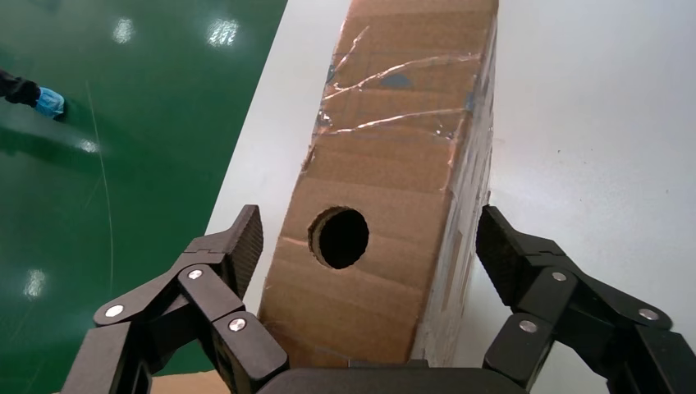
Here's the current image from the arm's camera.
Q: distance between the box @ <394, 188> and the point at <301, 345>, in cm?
About 5.7 cm
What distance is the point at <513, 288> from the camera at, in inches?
About 5.0 in
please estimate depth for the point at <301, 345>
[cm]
About 11.2 cm
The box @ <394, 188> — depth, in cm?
About 11.1 cm
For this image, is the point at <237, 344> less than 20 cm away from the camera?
Yes
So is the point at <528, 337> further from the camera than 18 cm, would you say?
No
